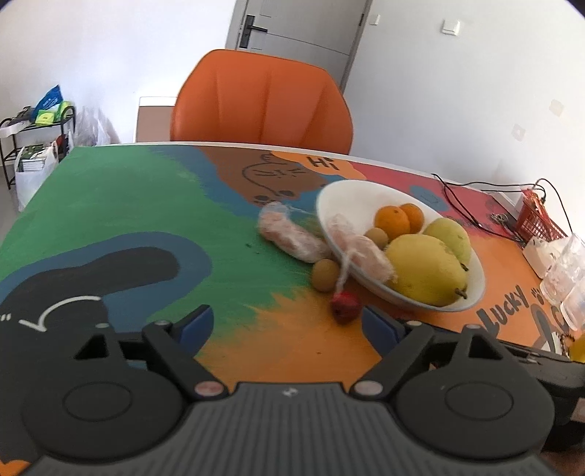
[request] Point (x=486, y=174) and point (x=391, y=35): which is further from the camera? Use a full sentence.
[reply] Of the pair point (x=486, y=174) and point (x=391, y=35), the one farther out is point (x=391, y=35).
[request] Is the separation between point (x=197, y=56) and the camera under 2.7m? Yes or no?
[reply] Yes
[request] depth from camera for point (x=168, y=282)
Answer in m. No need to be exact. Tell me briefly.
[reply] Point (x=168, y=282) appears at a camera distance of 0.19m.
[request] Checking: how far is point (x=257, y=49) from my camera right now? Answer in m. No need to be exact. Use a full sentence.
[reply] From where the picture was taken, point (x=257, y=49) is about 1.40m away.
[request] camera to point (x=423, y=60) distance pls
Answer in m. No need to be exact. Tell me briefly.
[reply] The depth at point (x=423, y=60) is 1.01m.
